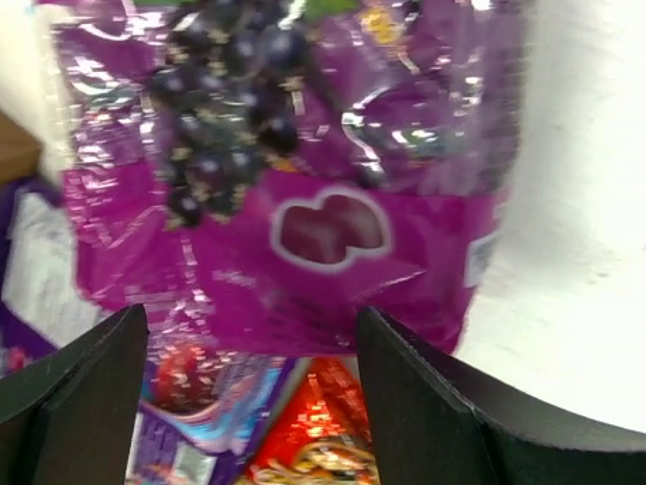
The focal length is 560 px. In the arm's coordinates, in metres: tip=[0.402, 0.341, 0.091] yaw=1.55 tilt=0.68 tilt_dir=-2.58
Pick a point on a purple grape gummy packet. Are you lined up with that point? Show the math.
Purple grape gummy packet: pixel (272, 160)
Going straight down, the gripper lands at: (279, 292)
Gap right in the image: about -0.002 m
Gap up in the image: about 0.041 m
Image right, in the arm's axes = (cos(yaw), sin(yaw)) = (cos(1.55), sin(1.55)) = (0.021, 1.000)
Image up, in the arm's axes = (-sin(yaw), cos(yaw)) = (-1.000, 0.021)
Move = gap right * image right + gap up * image up = -0.002 * (0.021, 1.000) + 0.041 * (-1.000, 0.021) = (-0.041, -0.001) m
New position = tip + move = (0.402, 0.341) + (-0.041, -0.001) = (0.361, 0.340) m
Distance to move = sqrt((-0.041)^2 + (-0.001)^2) = 0.041 m
Lined up (within 0.02 m)? 0.041 >= 0.02, so no
